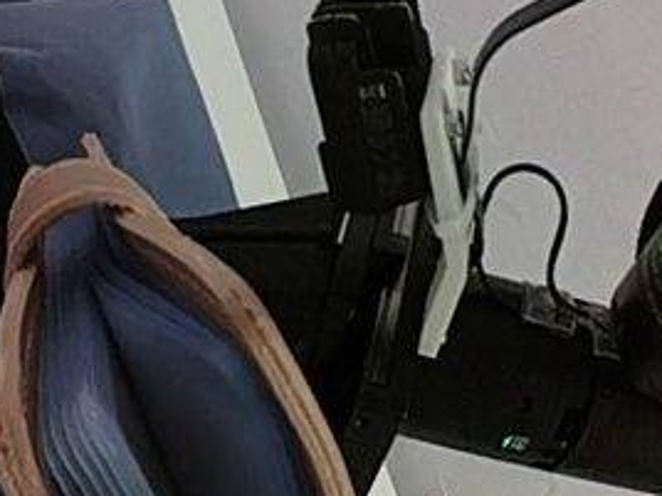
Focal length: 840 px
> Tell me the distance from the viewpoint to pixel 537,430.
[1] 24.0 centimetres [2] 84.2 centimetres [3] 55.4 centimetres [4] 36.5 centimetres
1
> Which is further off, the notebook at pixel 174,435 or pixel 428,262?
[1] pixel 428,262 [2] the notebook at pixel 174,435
1
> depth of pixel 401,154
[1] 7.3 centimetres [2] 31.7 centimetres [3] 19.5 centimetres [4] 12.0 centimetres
3
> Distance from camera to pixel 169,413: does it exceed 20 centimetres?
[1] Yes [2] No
2
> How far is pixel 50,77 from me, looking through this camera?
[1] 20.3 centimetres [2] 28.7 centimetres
2
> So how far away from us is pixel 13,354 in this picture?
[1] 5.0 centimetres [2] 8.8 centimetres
2
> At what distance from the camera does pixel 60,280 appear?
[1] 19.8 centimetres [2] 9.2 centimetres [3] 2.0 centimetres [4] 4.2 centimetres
2
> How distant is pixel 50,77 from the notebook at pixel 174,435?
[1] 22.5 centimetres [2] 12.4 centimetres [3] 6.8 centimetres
1
